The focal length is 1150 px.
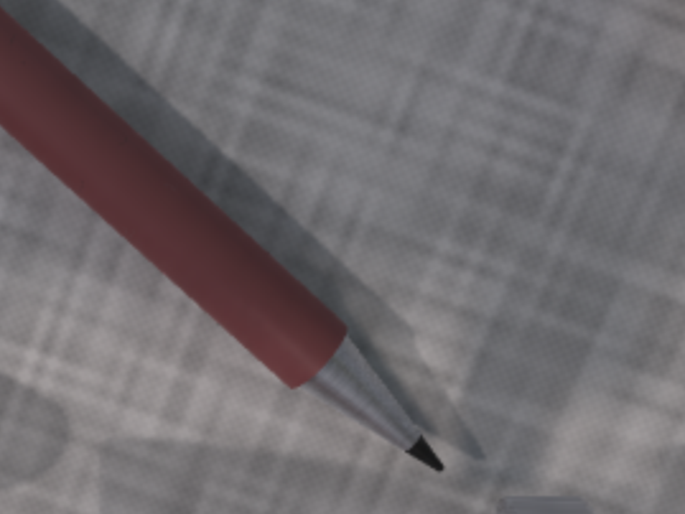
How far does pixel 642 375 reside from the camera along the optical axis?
0.507ft

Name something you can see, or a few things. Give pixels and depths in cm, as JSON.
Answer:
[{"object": "pen", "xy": [75, 133], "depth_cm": 13.1}]

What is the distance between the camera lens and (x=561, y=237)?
0.150 metres

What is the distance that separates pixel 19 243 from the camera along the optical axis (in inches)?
5.68

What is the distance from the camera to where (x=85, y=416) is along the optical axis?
150 mm

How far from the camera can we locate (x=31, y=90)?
13.0cm
